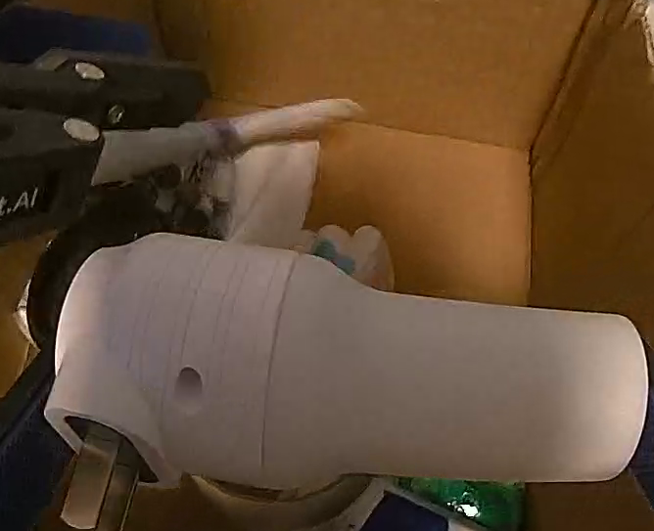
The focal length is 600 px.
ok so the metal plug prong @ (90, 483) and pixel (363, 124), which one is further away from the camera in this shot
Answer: Pixel (363, 124).
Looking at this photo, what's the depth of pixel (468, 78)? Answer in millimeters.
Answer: Approximately 283mm.
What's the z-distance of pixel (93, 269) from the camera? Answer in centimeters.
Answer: Approximately 9.3cm.
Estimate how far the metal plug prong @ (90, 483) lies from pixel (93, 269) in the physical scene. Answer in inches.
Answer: Approximately 1.4in.
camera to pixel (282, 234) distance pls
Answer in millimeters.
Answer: Approximately 229mm.
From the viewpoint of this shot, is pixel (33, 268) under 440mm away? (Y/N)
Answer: Y.
